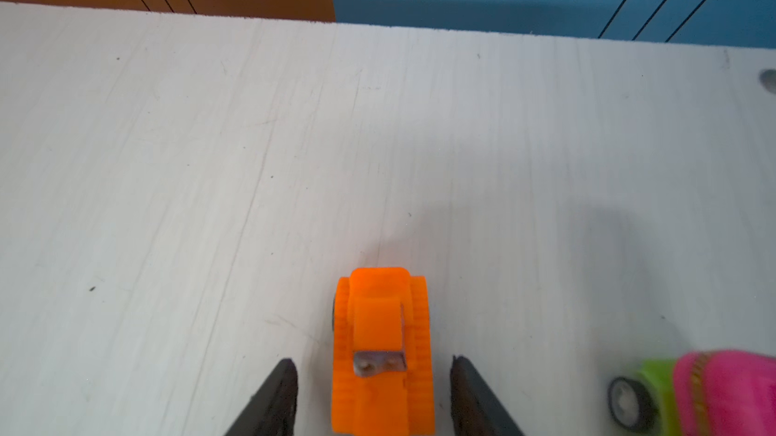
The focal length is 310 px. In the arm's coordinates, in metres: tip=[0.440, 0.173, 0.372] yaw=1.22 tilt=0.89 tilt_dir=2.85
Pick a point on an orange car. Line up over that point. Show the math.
Orange car: pixel (381, 393)
Where the gripper would land: (369, 373)
Offset right in the picture ≈ 0.004 m
Offset up in the picture ≈ -0.003 m
Picture right, in the arm's axes = (cos(yaw), sin(yaw)) = (cos(1.22), sin(1.22)) = (0.344, 0.939)
Picture up, in the arm's axes = (-sin(yaw), cos(yaw)) = (-0.939, 0.344)
Move = offset right × picture right + offset up × picture up = 0.004 × (0.344, 0.939) + (-0.003) × (-0.939, 0.344) = (0.004, 0.003) m
Target = tip + move = (0.440, 0.173) + (0.004, 0.003) = (0.444, 0.176) m
Distance to move = √(0.004² + 0.003²) = 0.005 m
Lined up to begin with (within 0.02 m)? 0.005 < 0.02, so yes
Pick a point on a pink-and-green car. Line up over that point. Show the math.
Pink-and-green car: pixel (726, 414)
Where the gripper would land: (369, 373)
Offset right in the picture ≈ 0.080 m
Offset up in the picture ≈ -0.005 m
Picture right, in the arm's axes = (cos(yaw), sin(yaw)) = (cos(1.22), sin(1.22)) = (0.344, 0.939)
Picture up, in the arm's axes = (-sin(yaw), cos(yaw)) = (-0.939, 0.344)
Move = offset right × picture right + offset up × picture up = 0.080 × (0.344, 0.939) + (-0.005) × (-0.939, 0.344) = (0.032, 0.073) m
Target = tip + move = (0.440, 0.173) + (0.032, 0.073) = (0.472, 0.246) m
Distance to move = √(0.032² + 0.073²) = 0.080 m
Lined up to begin with (within 0.02 m)? 0.080 ≥ 0.02, so no
